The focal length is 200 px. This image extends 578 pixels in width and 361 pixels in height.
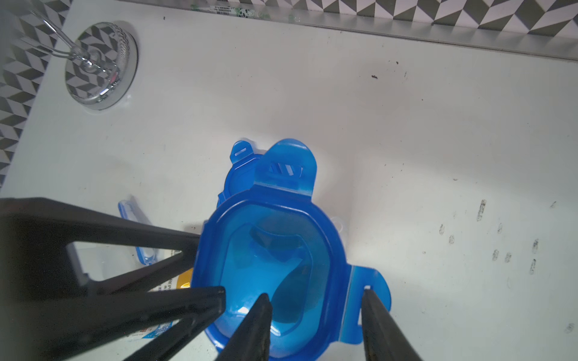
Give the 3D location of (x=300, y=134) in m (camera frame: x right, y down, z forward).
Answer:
(-0.005, -0.068, 0.270)

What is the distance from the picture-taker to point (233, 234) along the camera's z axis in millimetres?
116

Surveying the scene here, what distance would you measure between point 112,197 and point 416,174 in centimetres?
45.9

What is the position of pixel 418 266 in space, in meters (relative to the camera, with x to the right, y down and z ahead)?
(0.121, 0.077, 0.217)

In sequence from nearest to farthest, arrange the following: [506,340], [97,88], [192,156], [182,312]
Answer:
[182,312] < [506,340] < [192,156] < [97,88]

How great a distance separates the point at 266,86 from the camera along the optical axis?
293mm

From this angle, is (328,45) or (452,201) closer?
(452,201)

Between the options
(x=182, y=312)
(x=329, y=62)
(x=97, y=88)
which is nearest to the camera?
(x=182, y=312)

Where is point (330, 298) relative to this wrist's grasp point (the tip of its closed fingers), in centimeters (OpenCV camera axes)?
(1.2, -0.2, 0.1)

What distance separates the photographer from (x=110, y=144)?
13.85 inches

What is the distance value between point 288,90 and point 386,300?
26.6cm

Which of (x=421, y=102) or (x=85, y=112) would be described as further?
(x=85, y=112)

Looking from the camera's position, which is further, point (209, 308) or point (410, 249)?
point (410, 249)

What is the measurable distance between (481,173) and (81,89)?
62.4 centimetres

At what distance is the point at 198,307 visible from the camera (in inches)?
3.85

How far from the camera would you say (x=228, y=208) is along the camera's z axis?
0.367ft

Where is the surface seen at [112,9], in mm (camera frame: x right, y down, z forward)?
(-383, -331, 401)

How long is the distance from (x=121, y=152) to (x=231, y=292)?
37.3 cm

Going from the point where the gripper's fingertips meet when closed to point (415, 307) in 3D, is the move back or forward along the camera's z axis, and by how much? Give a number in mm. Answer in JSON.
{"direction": "forward", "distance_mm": 117}

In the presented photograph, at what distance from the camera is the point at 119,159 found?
0.34 meters

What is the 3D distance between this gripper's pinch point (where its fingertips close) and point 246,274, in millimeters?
39

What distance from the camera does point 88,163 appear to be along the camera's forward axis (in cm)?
35.8

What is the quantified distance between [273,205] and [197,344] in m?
0.06

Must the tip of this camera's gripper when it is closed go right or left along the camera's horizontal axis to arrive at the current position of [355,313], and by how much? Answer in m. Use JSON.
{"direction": "right", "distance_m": 0.023}

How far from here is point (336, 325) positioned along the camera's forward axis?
0.310 feet

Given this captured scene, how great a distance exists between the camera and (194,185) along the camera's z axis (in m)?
0.30

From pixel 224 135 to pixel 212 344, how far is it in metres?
0.27
